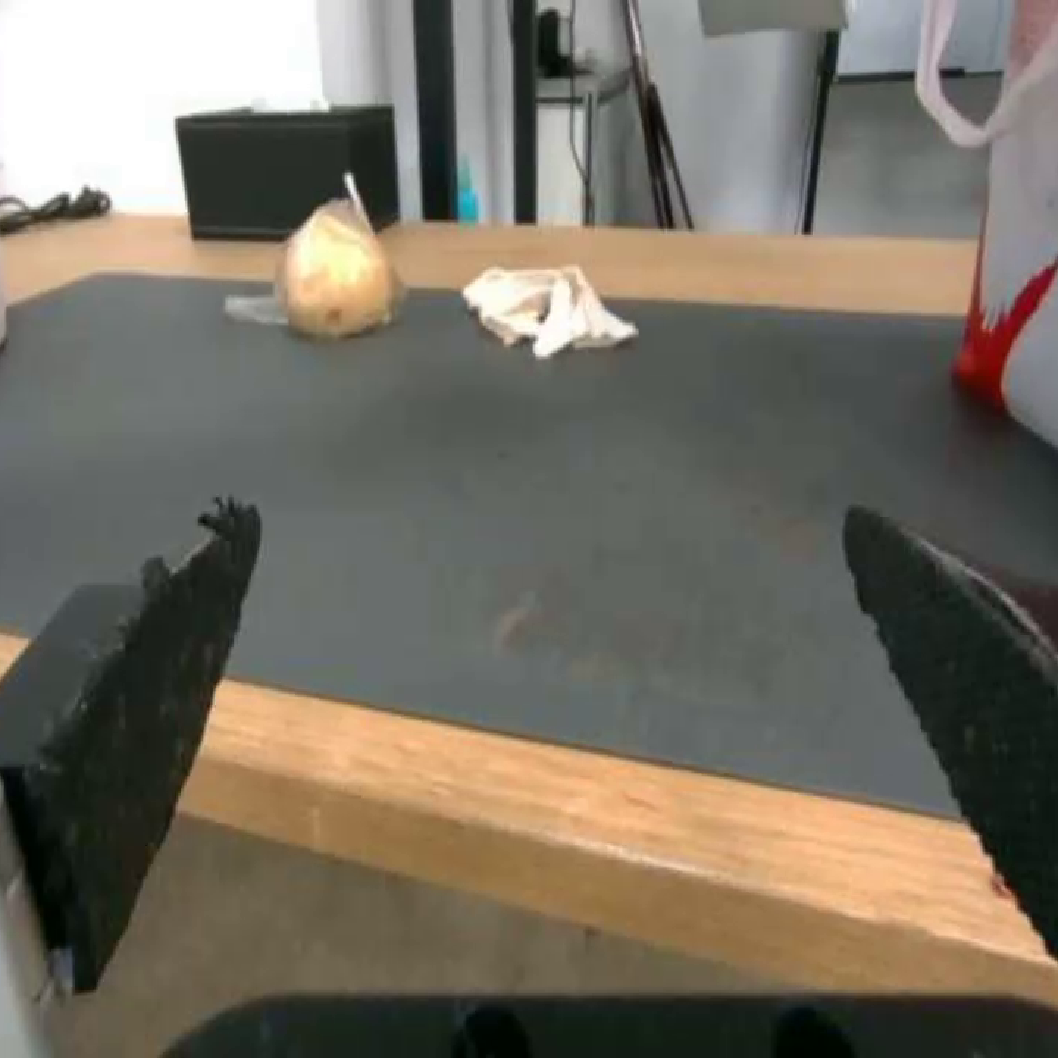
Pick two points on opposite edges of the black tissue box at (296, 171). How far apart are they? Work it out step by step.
Actual size ≈ 23.6 cm
Endpoints: (184, 177), (396, 167)
Size in pixels = √((396 - 184)² + (177 - 167)²) = 212 px
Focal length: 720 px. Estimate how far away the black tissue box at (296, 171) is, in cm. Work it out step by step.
Depth = focal length · actual size / size in pixels = 720 · 23.6 / 212 = 80.2 cm
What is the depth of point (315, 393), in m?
0.417
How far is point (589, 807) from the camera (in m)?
0.195
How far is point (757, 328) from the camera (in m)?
0.494
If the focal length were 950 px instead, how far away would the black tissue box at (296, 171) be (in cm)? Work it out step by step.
Depth = focal length · actual size / size in pixels = 950 · 23.6 / 212 = 105.8 cm
